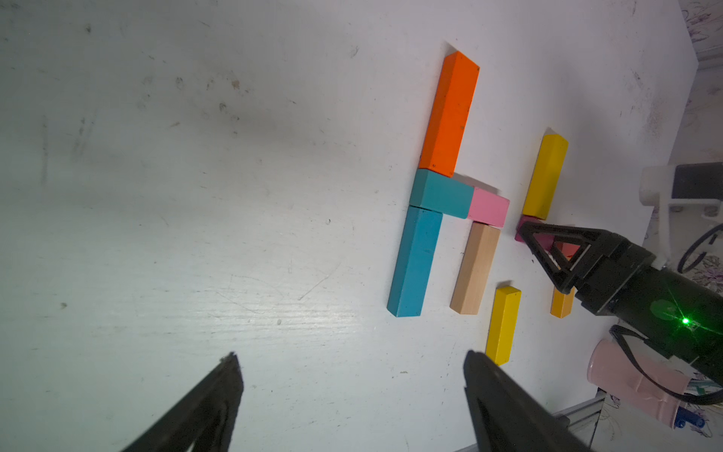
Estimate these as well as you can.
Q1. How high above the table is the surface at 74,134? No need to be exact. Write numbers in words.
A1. Zero centimetres

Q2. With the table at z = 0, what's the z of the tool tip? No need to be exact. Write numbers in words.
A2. Ten centimetres

